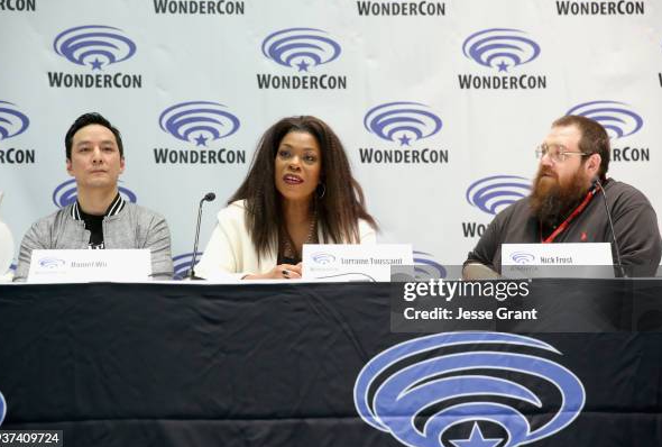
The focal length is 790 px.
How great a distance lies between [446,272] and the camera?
2.66 meters

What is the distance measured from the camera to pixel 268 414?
8.03 ft

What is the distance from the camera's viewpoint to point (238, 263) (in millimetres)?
3655

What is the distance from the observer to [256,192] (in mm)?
3799

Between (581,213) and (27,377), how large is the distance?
2.62 metres

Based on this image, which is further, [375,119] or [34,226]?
[375,119]

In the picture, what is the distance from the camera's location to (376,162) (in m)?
4.61

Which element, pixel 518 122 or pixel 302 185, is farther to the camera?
pixel 518 122

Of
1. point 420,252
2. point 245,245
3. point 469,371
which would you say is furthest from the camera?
point 420,252

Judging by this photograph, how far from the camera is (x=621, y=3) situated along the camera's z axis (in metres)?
4.67

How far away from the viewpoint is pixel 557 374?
8.08 feet

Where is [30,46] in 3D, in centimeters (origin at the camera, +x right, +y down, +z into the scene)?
(-170, -100, 450)

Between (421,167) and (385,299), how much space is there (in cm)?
220

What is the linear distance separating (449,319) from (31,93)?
3.05 m

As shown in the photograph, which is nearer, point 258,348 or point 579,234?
point 258,348

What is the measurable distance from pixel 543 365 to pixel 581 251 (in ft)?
1.79

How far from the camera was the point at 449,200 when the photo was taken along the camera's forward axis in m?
4.61

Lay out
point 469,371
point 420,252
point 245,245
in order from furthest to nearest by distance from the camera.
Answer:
point 420,252, point 245,245, point 469,371

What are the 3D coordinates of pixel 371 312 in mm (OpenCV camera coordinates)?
(130, 282, 2511)

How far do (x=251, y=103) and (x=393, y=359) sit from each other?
246cm

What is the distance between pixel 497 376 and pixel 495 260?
136 centimetres

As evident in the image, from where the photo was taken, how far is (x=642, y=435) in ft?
8.04

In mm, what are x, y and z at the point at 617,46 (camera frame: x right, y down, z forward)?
(1679, -1035, 4651)
